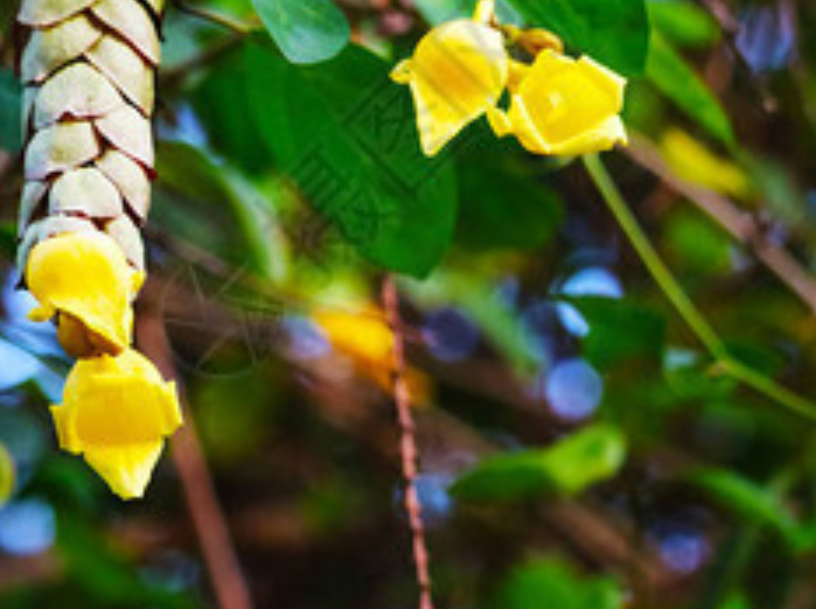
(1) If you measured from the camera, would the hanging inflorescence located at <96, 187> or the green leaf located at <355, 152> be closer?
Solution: The hanging inflorescence located at <96, 187> and the green leaf located at <355, 152> differ in depth, and the closer of them is the hanging inflorescence.
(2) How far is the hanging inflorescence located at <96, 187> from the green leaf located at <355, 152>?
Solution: The hanging inflorescence located at <96, 187> and the green leaf located at <355, 152> sit about 12 cm from each other.
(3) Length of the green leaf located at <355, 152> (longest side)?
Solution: End to end, the green leaf located at <355, 152> spans about 7 cm.
